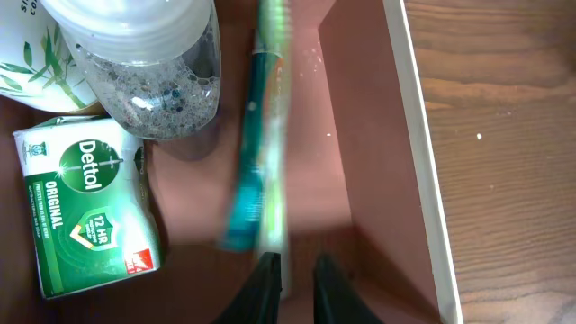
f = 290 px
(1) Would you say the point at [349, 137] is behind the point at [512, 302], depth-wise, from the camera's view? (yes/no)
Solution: No
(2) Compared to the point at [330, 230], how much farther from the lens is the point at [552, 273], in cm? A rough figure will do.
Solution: 5cm
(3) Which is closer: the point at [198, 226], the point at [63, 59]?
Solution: The point at [63, 59]
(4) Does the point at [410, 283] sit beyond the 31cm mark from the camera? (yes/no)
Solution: No
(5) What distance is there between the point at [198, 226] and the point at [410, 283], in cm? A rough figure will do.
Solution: 13cm
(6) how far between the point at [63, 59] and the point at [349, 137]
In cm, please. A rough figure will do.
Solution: 16cm
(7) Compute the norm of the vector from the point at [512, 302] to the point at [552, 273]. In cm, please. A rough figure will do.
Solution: 5cm
